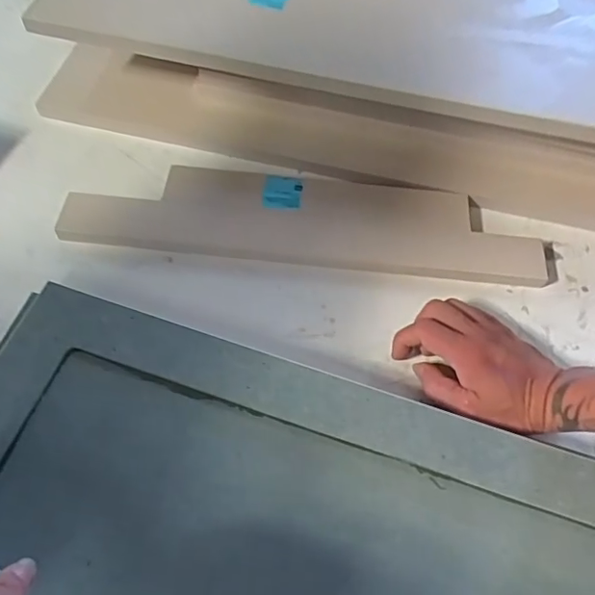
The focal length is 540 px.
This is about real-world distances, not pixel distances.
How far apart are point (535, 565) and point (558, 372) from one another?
15.3 centimetres

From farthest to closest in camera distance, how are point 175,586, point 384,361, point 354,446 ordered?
point 384,361 > point 354,446 > point 175,586

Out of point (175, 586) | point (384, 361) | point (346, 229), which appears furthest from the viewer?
point (346, 229)

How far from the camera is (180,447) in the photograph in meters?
0.416

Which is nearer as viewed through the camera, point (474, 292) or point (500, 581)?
point (500, 581)

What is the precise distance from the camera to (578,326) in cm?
53.0

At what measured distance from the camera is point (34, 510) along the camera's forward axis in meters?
0.383

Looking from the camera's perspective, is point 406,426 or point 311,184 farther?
point 311,184

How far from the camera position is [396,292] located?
1.767 feet

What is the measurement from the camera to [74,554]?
14.59 inches

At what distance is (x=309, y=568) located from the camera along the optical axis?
377 mm

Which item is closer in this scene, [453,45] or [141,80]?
[453,45]

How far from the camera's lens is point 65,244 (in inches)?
20.93

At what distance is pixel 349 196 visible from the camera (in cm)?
58.2

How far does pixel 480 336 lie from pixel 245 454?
21.9 cm

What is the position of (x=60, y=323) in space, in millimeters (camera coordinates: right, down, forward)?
(-195, 22, 445)

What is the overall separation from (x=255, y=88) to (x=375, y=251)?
229 mm

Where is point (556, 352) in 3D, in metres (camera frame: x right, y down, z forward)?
(0.246, 0.053, 0.517)

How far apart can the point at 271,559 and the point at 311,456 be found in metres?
0.077

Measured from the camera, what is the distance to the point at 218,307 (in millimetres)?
517

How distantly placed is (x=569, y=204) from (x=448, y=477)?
349 mm

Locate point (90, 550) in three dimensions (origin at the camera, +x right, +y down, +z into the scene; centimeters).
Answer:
(-14.2, 17.4, 37.4)

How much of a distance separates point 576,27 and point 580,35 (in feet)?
0.045
